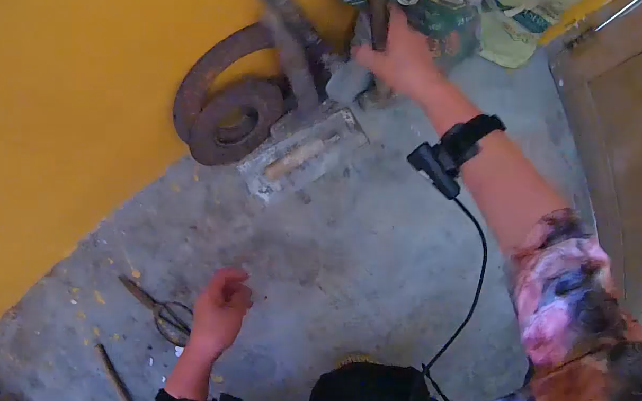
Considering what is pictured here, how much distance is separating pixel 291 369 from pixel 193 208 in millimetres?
368

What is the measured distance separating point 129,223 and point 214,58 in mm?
392

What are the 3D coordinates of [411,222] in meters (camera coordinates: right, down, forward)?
(0.169, 0.043, 0.599)

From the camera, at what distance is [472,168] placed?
11.76 inches

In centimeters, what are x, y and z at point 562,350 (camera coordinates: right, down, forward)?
(15.2, 10.3, 15.0)

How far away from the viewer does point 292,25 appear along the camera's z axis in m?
0.315

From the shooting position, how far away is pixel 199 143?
467mm

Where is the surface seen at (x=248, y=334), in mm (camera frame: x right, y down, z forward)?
(-138, 265, 588)

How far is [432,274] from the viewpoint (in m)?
0.591

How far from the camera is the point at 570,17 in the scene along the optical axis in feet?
1.525

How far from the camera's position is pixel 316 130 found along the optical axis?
0.593m

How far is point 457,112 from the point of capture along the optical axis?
314 millimetres

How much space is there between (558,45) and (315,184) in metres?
0.648

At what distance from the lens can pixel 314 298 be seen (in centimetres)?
59.2

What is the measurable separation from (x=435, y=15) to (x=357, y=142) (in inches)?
11.53

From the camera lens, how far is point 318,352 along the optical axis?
594mm
